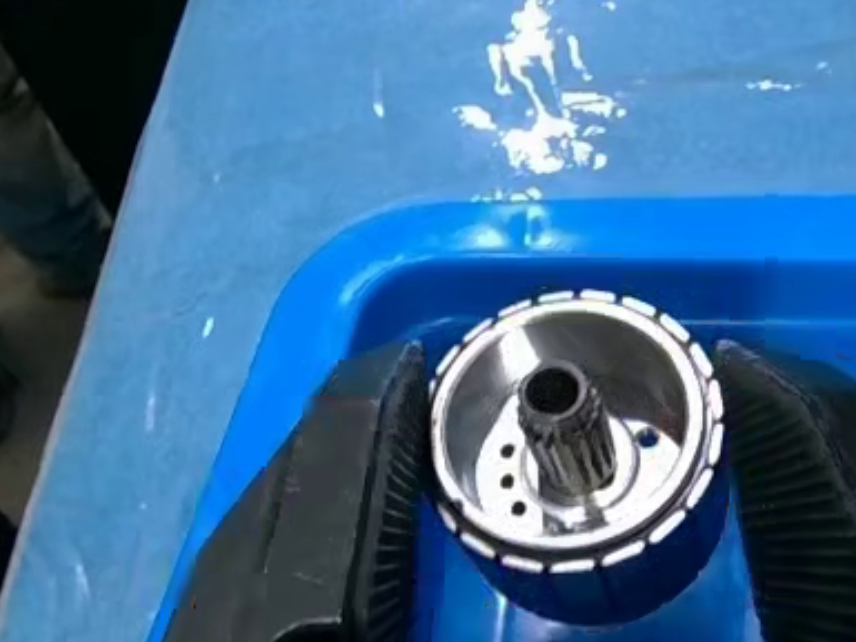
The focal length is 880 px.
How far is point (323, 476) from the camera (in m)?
0.073
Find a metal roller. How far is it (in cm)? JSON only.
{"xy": [576, 405], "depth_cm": 8.8}
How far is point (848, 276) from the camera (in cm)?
12.4
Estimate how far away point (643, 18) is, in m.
0.257
